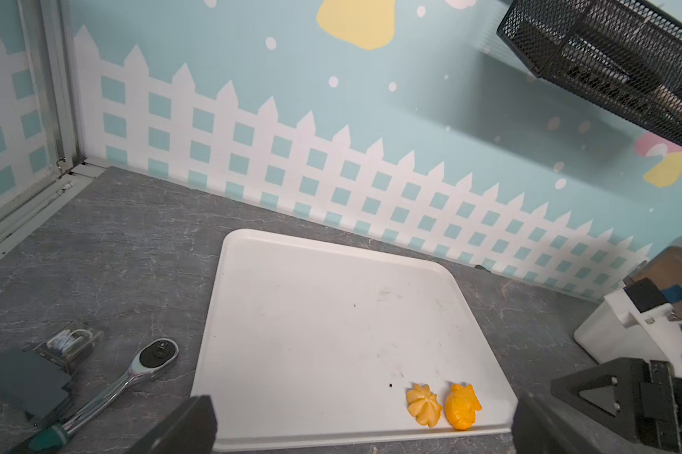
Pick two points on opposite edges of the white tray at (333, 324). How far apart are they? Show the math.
Real size ≈ 26.9 cm
Opposite edges: (345, 246), (356, 442)
Size in pixels = sqrt((356 - 345)^2 + (442 - 246)^2) = 196 px
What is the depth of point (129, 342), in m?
0.29
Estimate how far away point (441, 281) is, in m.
0.56
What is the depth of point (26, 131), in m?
0.41
